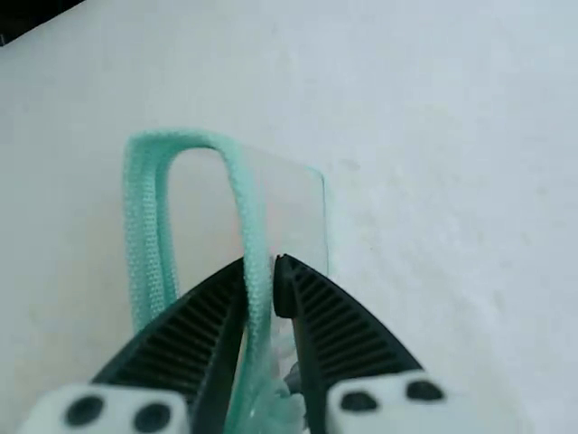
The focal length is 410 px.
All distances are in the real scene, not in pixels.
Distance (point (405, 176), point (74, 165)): 30 centimetres.
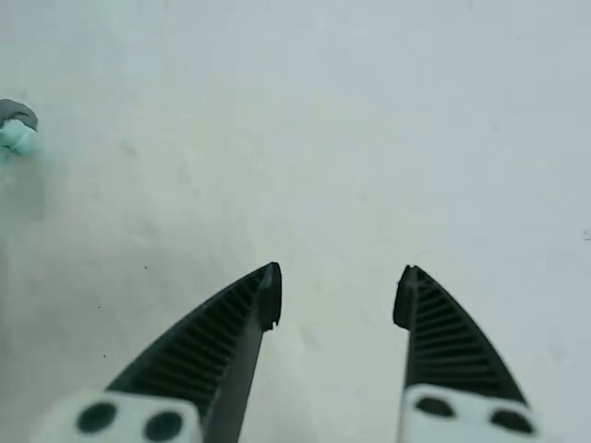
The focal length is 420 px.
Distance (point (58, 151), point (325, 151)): 15 centimetres.
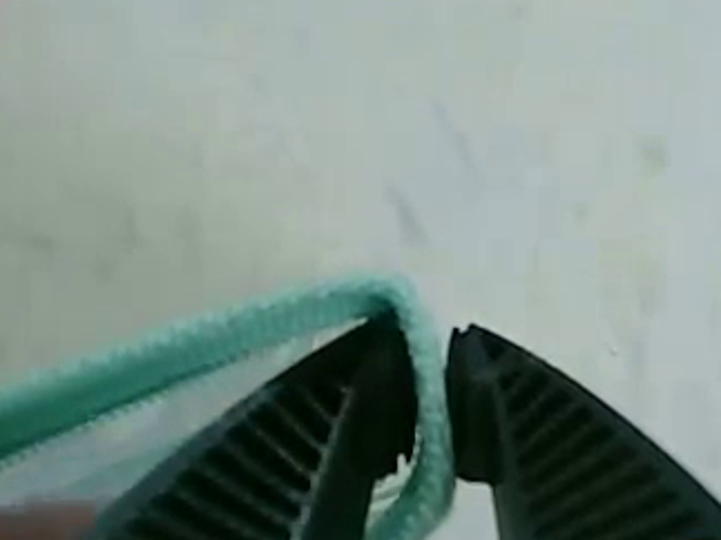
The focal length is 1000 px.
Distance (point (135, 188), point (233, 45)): 5 centimetres.
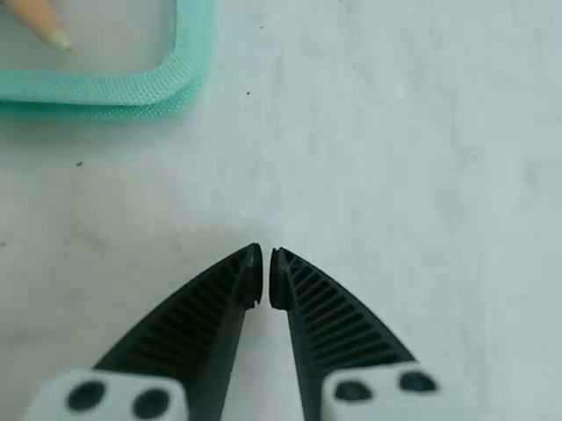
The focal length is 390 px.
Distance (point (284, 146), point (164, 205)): 5 centimetres.
